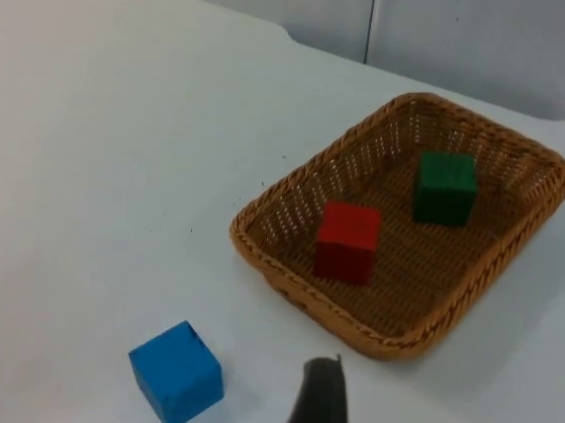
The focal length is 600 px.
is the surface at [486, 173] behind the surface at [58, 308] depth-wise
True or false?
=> true
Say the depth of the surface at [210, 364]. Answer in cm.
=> 43.0 centimeters
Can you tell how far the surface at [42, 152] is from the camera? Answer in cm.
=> 66.6 centimeters
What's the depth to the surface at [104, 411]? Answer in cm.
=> 45.5 centimeters
